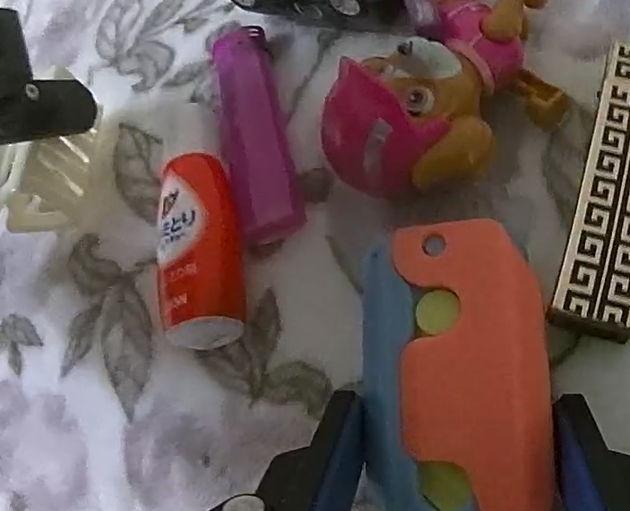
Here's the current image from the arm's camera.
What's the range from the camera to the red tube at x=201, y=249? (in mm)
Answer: roughly 144mm
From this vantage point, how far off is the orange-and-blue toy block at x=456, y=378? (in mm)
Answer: roughly 105mm
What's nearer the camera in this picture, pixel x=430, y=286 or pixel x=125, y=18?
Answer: pixel x=430, y=286
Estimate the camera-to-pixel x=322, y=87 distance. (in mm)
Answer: roughly 172mm
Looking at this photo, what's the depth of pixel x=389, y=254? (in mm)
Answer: roughly 122mm
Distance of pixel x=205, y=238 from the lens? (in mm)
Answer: roughly 145mm
